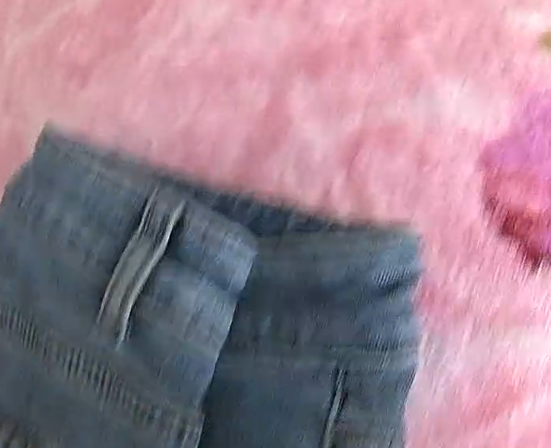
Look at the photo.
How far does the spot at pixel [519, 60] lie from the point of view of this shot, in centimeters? Around 20.1 cm.
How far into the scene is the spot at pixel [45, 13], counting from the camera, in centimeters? The spot at pixel [45, 13] sits about 36.6 cm away.
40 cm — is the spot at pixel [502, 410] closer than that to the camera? yes
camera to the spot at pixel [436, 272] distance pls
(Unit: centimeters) 19.0 cm.
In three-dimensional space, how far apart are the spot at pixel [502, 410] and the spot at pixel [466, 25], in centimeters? Approximately 14.1 cm.
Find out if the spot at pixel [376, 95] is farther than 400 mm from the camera no
